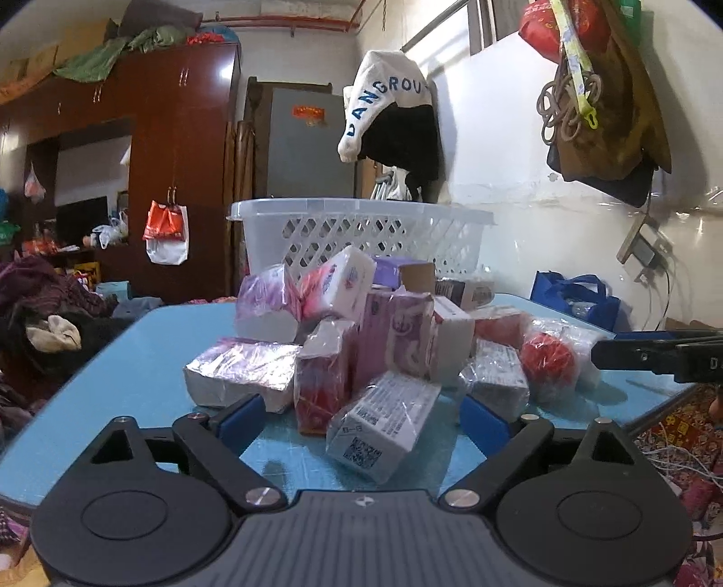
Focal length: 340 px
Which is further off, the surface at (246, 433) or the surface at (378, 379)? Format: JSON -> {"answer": "surface at (378, 379)"}
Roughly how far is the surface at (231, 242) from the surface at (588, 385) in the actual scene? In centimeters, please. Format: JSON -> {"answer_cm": 262.4}
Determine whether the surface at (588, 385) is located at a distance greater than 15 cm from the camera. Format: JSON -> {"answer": true}
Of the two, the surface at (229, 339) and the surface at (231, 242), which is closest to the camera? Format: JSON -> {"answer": "surface at (229, 339)"}
